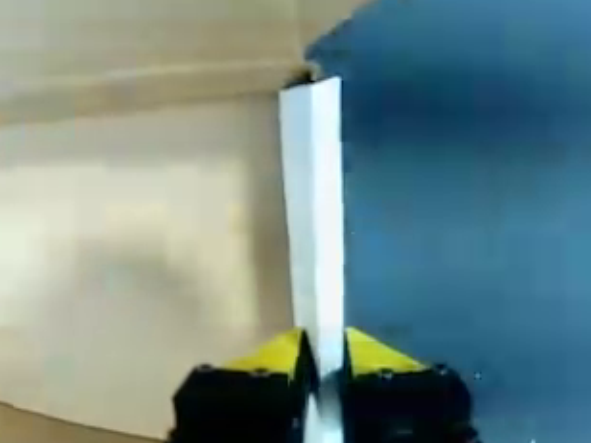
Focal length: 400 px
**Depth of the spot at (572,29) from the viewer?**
9.6 cm

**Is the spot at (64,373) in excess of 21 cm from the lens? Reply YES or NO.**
NO

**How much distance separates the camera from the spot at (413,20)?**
10.0 cm

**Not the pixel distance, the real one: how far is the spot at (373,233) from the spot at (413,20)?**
6.4 cm

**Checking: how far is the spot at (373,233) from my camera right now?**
11.9 cm

